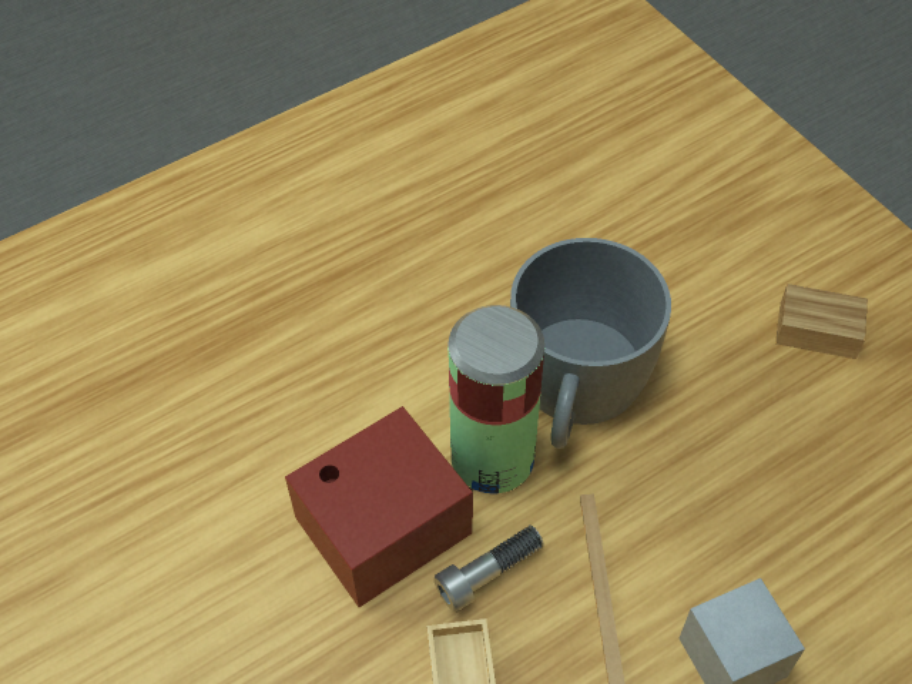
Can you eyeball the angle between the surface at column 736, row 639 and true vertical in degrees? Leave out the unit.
90
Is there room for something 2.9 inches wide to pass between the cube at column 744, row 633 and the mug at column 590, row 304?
Yes.
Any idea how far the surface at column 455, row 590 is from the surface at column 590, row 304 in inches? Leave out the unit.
8.9
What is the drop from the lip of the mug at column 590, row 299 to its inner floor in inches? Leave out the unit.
2.9
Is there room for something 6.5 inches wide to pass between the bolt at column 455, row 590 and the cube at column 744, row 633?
No.
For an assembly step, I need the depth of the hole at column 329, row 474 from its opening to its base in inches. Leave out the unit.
0.7
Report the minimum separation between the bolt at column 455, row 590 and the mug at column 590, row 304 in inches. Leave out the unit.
2.0
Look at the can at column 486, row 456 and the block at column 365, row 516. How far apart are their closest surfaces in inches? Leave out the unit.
0.5
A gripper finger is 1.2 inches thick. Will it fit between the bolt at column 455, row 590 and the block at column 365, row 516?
No.
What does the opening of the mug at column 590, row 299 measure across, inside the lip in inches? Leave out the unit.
3.6
